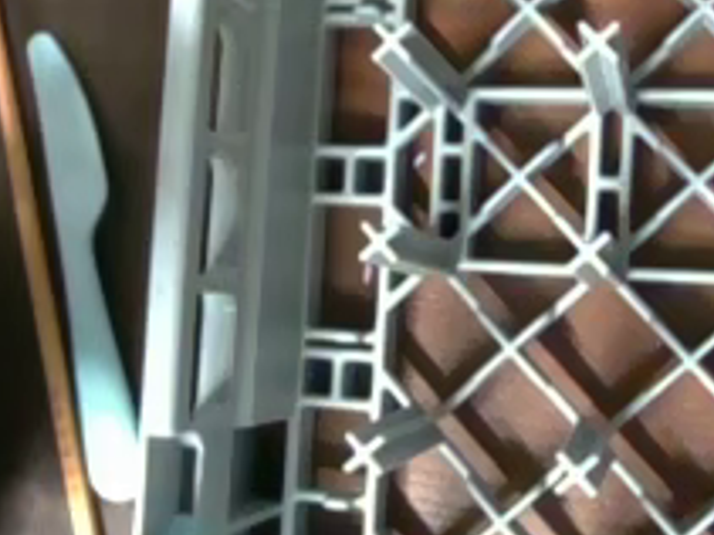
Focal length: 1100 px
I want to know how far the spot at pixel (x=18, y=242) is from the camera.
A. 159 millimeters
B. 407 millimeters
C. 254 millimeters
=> B
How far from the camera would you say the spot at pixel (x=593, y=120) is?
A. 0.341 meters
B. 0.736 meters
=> A
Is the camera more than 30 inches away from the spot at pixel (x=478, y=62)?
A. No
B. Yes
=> A
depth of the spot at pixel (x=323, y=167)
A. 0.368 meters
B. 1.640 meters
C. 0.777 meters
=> A
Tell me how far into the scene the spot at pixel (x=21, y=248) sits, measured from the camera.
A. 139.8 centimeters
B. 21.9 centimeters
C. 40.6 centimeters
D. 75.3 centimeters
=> C
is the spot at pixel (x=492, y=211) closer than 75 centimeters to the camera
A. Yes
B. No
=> A
